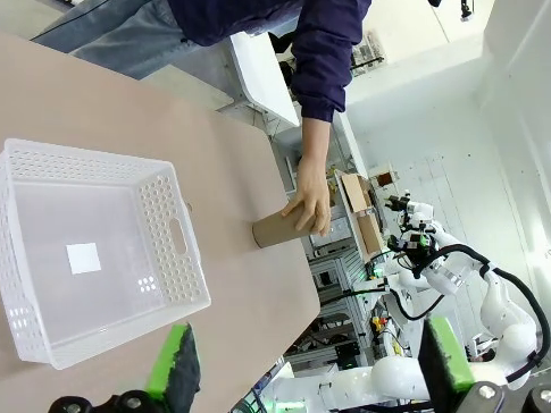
<question>Give me the depth of pixel (286, 156). (in m)</question>
<answer>4.81</answer>
<question>Work out which of pixel (8, 153) and pixel (219, 226) is closer to the camera.</question>
<answer>pixel (8, 153)</answer>
<question>The white lattice basket near (90, 247) is how far from the camera, in m?</question>
<answer>0.55</answer>
<question>How far from the camera would you say pixel (365, 138) is, in m?</question>
<answer>5.30</answer>
<question>How long would a straight line from the white lattice basket near (90, 247) to pixel (407, 121) be, in m?</question>
<answer>5.19</answer>
